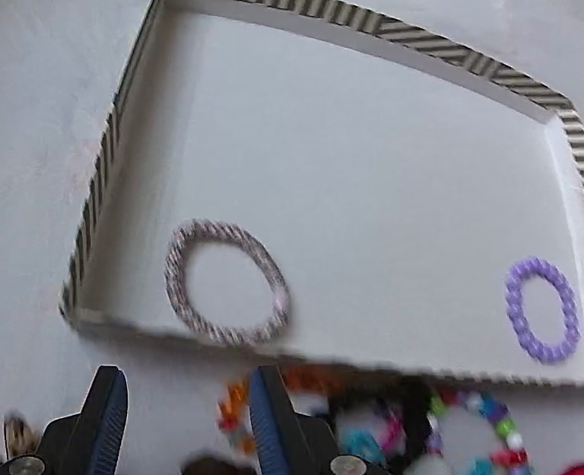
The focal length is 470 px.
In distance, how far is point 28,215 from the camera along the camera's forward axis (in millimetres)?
196

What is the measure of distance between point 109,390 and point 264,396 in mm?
36

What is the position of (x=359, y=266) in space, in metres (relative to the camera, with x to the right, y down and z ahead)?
(0.035, 0.014, 0.237)

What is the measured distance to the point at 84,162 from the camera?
216 millimetres

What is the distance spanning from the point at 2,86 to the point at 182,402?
0.654 ft

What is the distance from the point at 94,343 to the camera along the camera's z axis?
18.2 cm

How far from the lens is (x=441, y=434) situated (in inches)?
8.47

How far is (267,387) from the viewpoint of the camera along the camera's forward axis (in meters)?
0.107

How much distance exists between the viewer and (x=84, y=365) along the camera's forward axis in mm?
177

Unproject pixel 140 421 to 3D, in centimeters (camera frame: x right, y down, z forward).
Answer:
(-6.0, 7.6, 17.5)

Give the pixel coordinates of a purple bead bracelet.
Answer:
(543, 310)

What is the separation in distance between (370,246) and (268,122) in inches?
3.47

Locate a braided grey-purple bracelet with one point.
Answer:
(231, 291)

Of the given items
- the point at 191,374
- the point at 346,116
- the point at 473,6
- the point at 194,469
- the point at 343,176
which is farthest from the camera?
the point at 473,6

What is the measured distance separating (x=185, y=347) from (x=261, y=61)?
181 mm

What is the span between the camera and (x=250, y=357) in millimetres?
195

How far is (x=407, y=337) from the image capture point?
0.229 m

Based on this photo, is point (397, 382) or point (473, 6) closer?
point (397, 382)

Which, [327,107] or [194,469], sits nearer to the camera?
[194,469]
